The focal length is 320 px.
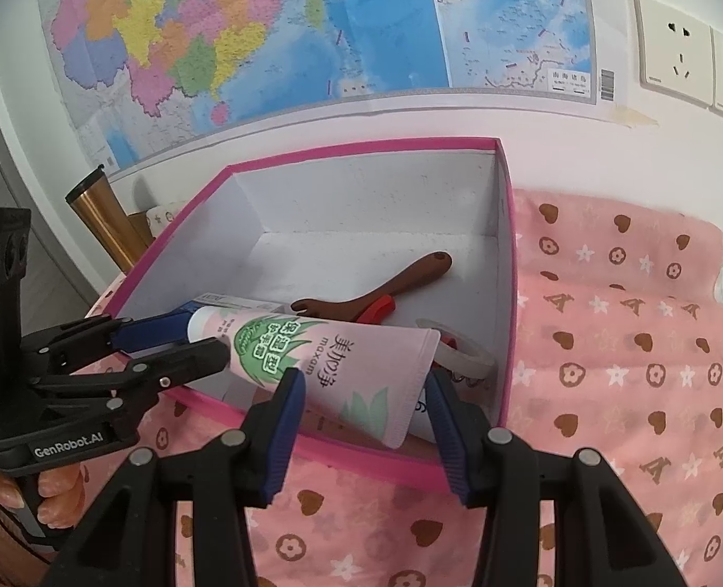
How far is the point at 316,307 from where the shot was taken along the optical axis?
270 mm

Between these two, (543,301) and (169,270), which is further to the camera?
(169,270)

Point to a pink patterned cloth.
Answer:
(635, 359)

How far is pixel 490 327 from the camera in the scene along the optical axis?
230mm

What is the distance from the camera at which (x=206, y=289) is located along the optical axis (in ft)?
1.046

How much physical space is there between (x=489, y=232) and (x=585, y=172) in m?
0.118

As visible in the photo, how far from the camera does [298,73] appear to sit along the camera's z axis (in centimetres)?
26.1

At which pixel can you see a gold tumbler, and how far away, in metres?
(100, 219), 0.380 metres

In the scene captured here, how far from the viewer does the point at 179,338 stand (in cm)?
17.9

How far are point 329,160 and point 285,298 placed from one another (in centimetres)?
14.1

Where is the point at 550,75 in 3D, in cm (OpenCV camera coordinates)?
(15.4, -17.9, 18.1)

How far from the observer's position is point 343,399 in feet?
0.404

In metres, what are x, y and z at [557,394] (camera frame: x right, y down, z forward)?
(0.136, 0.069, 0.183)

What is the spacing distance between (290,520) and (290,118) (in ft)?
1.211

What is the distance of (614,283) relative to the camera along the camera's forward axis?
241 millimetres

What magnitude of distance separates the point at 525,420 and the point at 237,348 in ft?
0.596

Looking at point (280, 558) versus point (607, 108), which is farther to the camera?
point (607, 108)

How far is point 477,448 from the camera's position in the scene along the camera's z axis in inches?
2.83

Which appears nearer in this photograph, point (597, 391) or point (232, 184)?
point (597, 391)
